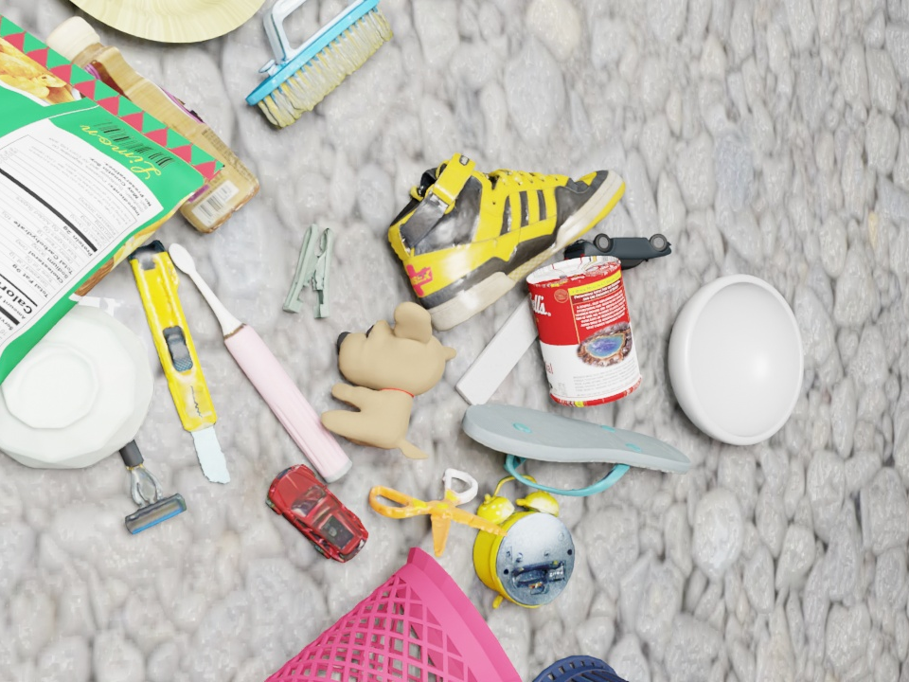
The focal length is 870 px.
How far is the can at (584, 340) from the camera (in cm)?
79.7
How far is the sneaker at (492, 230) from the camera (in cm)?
76.7
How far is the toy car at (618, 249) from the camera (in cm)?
86.0
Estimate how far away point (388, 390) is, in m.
0.65
